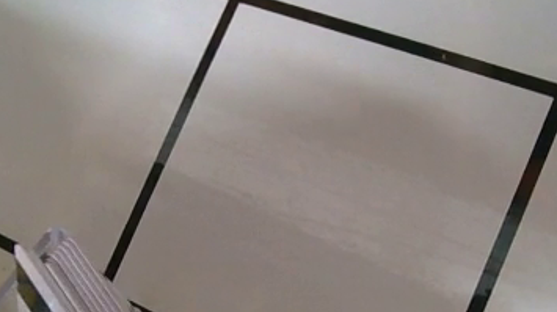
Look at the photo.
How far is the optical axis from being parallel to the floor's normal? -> roughly 22 deg
